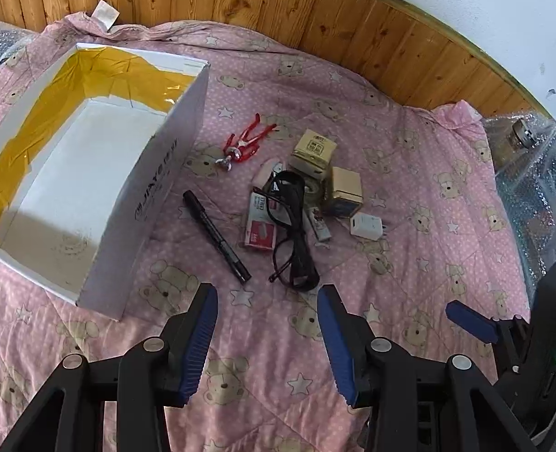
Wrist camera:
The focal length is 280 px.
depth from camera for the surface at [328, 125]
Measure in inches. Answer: Around 18.1 in.
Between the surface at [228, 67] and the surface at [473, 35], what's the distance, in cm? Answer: Around 51.1 cm.
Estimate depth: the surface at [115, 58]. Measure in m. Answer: Around 0.295 m.
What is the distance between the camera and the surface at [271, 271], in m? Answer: Around 0.338 m.
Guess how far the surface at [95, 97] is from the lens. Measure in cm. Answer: Around 36.3 cm.
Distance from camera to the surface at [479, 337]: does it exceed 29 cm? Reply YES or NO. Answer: NO.
